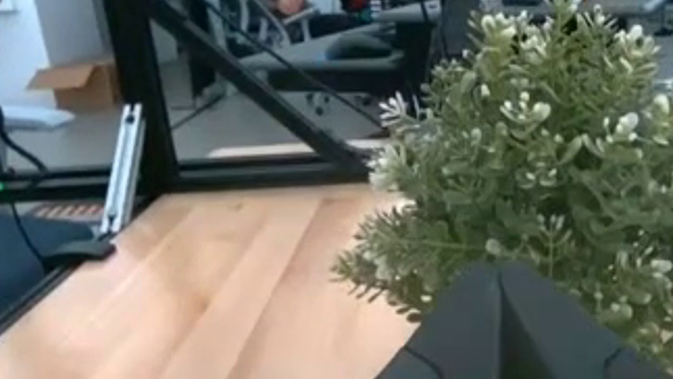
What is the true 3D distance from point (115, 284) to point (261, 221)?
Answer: approx 15.4 centimetres
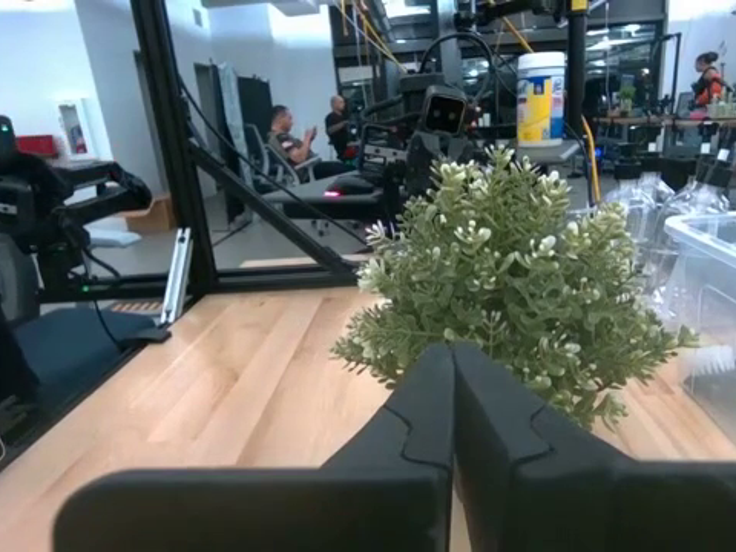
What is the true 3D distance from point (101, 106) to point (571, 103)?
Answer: approx 529.9 centimetres
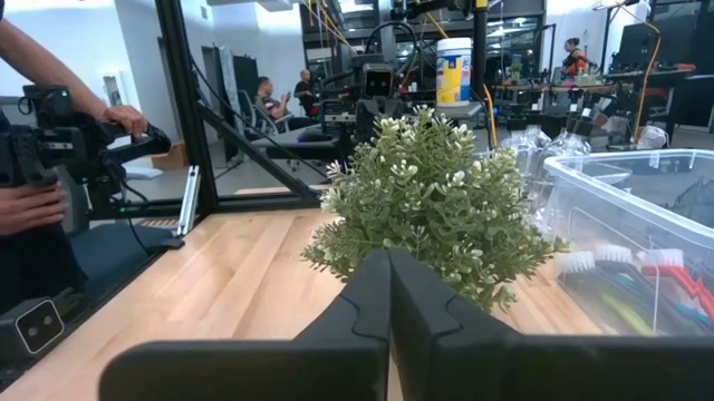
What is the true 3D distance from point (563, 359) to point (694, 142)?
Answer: approx 579.7 centimetres
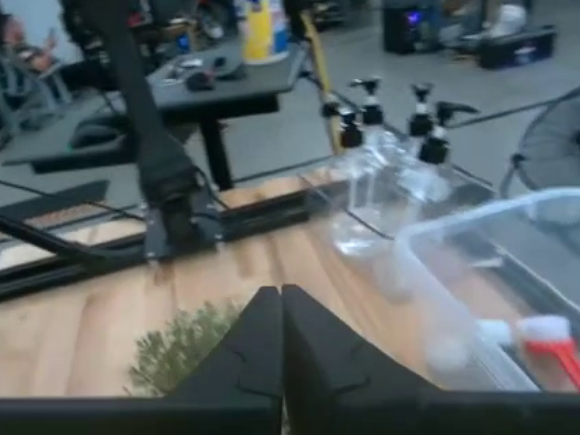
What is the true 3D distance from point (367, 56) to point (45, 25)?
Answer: approx 364.7 centimetres
